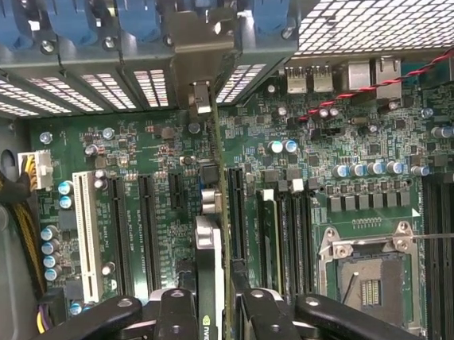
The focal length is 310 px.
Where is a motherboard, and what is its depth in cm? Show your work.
Location: (325, 192)
Opposite edges: (38, 202), (438, 204)
Apparent size = sqrt((438 - 38)^2 + (204 - 202)^2) = 400 px
Physical size ≈ 28.4 cm
Distance = focal length * physical size / apparent size = 310 * 28.4 / 400 = 22.0 cm
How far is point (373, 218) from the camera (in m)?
0.225
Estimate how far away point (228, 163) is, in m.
0.218
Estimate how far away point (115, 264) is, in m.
0.214
